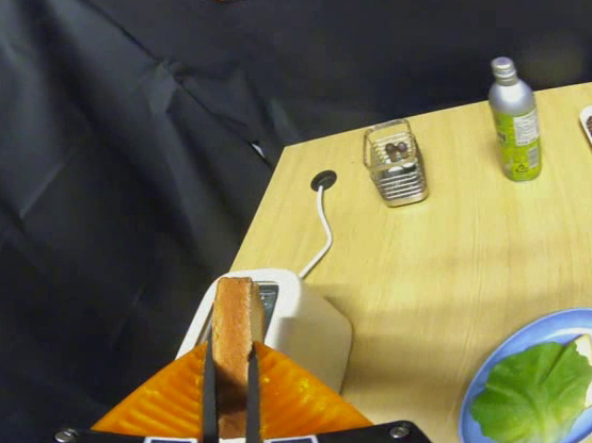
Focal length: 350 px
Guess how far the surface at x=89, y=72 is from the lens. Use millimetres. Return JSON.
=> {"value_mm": 752}
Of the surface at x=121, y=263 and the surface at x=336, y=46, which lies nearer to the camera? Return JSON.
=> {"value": "surface at x=336, y=46"}
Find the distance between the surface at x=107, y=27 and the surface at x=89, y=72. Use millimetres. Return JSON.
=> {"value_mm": 175}
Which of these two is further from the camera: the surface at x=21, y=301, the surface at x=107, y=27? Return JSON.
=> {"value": "surface at x=107, y=27"}
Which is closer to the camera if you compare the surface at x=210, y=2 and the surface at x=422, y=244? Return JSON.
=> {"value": "surface at x=422, y=244"}
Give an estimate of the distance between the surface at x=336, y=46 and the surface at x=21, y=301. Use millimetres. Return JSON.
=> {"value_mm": 1001}
